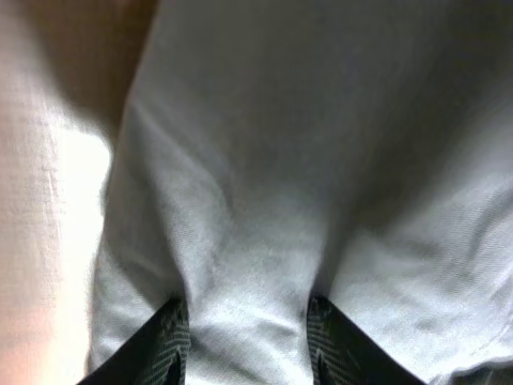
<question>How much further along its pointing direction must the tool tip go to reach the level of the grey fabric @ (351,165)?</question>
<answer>0.02 metres</answer>
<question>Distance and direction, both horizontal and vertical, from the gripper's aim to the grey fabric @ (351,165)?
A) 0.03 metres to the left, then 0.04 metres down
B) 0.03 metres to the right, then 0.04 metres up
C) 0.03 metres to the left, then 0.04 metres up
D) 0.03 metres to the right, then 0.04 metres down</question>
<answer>B</answer>
